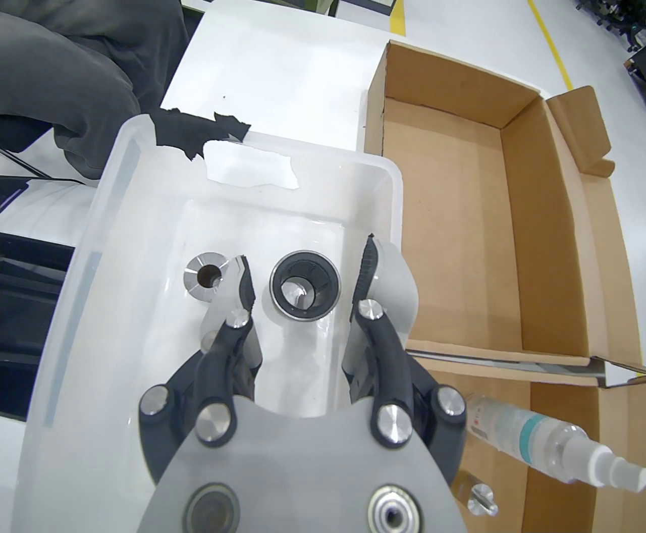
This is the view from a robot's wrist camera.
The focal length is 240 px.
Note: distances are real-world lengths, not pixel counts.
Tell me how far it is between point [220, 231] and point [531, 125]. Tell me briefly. Straight line: 40 cm.
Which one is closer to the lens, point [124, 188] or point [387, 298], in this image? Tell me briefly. Point [387, 298].
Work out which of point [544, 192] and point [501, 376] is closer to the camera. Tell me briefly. Pretty sure it's point [501, 376].
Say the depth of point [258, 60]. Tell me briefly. It's 31 cm away.
